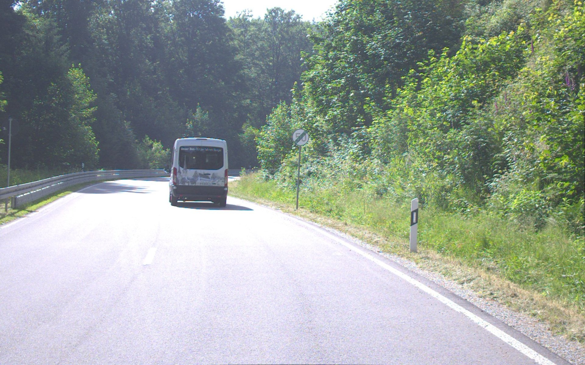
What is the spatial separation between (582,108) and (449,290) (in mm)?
10435

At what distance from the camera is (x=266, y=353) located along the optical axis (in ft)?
27.9

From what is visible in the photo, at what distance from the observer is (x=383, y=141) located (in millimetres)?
42029

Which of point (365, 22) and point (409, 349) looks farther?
point (365, 22)

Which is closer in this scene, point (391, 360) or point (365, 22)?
point (391, 360)

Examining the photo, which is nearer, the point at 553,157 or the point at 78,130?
the point at 553,157

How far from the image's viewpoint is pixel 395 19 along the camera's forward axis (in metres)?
49.8

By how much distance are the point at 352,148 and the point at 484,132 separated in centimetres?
1858

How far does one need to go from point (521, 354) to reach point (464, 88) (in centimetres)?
2441

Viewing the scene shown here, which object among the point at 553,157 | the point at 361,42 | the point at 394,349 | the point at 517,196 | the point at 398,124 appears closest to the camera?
the point at 394,349

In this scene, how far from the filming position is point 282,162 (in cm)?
6684

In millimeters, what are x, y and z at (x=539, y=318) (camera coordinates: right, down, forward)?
(2544, 1421, 10661)

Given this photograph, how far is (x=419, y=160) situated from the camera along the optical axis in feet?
107

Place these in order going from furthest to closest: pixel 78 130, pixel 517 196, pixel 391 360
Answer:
1. pixel 78 130
2. pixel 517 196
3. pixel 391 360

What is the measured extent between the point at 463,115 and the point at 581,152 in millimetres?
9543

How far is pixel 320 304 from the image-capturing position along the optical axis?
37.4 feet

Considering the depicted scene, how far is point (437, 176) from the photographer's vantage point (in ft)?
85.2

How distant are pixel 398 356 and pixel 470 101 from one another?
72.1 feet

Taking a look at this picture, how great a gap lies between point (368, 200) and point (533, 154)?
12523mm

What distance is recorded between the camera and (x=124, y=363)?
317 inches

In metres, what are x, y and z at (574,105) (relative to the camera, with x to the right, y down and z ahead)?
(6.24, -1.61, 22.92)

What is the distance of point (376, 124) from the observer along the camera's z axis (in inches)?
1670

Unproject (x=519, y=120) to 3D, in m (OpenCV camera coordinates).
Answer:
(5.59, -1.41, 25.49)
